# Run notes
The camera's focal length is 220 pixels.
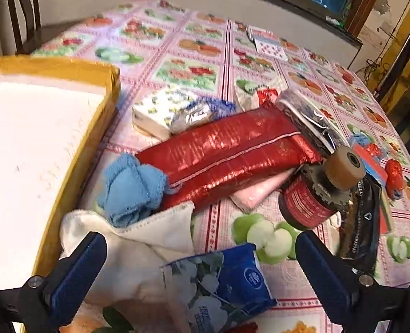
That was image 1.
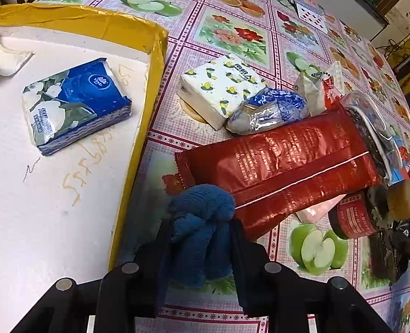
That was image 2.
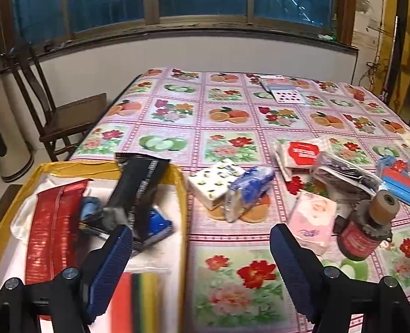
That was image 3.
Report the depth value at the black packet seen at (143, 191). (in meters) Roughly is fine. about 0.24 m
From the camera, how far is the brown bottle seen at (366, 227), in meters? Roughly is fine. about 0.19 m
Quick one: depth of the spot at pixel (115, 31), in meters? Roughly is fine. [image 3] about 1.25 m
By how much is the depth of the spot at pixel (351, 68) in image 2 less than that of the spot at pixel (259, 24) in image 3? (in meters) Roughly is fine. 0.87 m
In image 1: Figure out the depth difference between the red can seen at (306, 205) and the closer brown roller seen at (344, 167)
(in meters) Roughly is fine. about 0.04 m
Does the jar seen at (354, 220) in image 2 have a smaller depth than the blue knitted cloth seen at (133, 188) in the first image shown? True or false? false
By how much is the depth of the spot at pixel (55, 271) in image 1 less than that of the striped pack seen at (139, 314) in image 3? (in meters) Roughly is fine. 0.09 m
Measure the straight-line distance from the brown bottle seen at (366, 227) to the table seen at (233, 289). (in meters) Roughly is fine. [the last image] about 0.16 m
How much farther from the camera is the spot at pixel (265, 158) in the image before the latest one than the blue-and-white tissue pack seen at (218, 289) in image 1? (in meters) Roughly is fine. 0.03 m
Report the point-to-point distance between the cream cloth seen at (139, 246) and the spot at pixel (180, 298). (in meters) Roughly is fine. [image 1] about 0.05 m
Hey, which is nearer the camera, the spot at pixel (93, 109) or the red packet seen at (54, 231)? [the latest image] the red packet seen at (54, 231)
